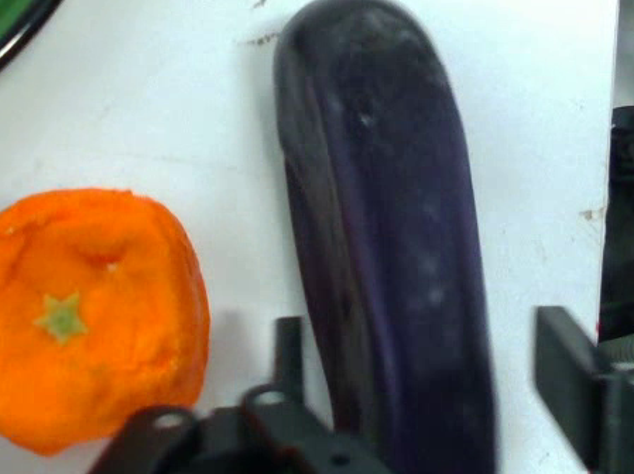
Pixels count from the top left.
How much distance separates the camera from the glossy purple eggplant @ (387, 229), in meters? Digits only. 0.175
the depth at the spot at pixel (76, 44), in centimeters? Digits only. 22.6
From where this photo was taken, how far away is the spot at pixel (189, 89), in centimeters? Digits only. 22.9
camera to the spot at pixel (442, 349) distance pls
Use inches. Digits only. 6.7
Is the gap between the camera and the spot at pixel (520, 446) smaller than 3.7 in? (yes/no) no
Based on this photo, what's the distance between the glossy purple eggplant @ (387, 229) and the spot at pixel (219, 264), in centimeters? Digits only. 6.2
